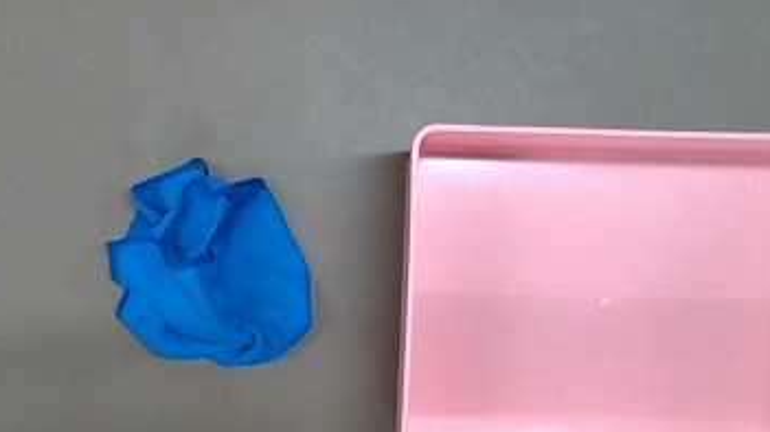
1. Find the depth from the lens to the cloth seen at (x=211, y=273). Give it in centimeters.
61.2 centimeters
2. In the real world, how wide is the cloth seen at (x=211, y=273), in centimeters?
14.3 centimeters
